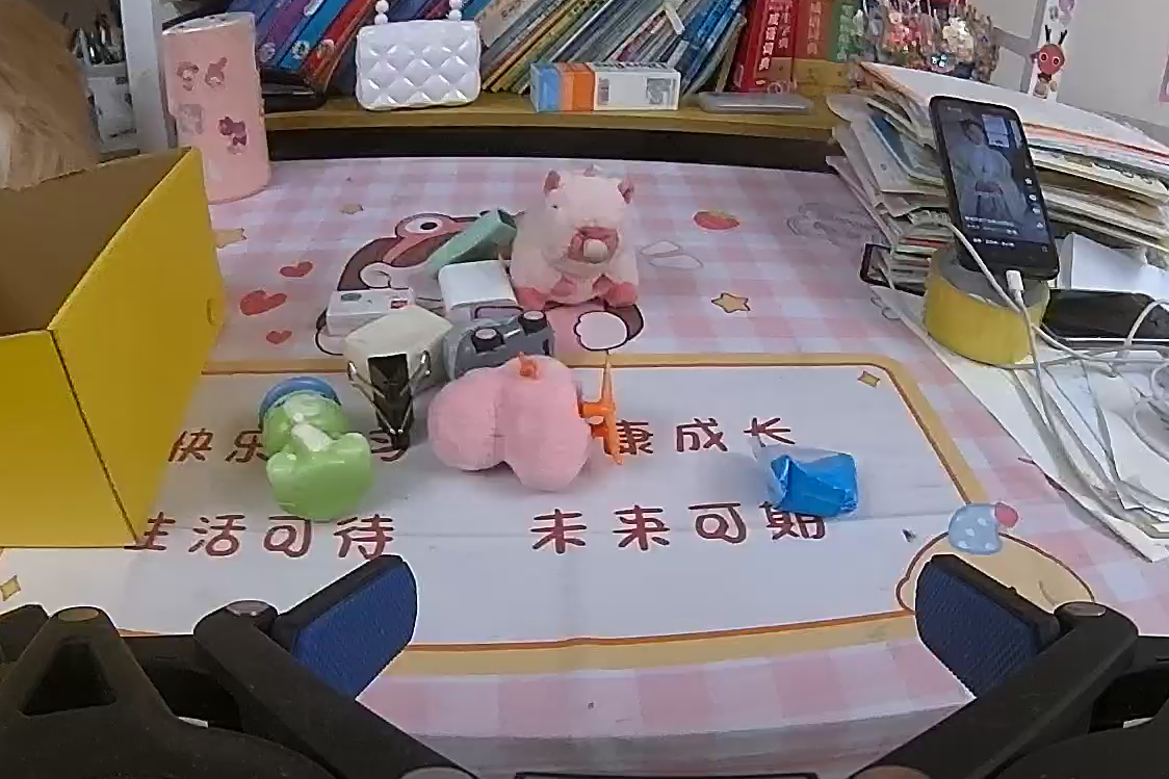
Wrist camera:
**To push the phone at <991, 185> closer to the green dinosaur toy at <310, 444>, which way in the camera image should the gripper shove it, right or left?
a. right b. left**
b

**If the yellow tape roll at <983, 320> should be pushed toward the green dinosaur toy at <310, 444>, do the fingers go on its right or left side in the camera image?
a. left b. right**
b

**A vertical partition drawn in the image halfway between the blue wrapped packet at <811, 482> and the phone at <991, 185> splits the picture in two. Which part holds the phone at <991, 185>: left or right?
a. right b. left**
a

**Splitting the image with a vertical line between the yellow tape roll at <983, 320> and the upright pink plush pig at <577, 241>, is the yellow tape roll at <983, 320> in the right or left part?
a. right b. left**
a

**To get the blue wrapped packet at <811, 482> out of the picture by the shortest sideways route, do I slide it right or left?
a. right b. left**
a

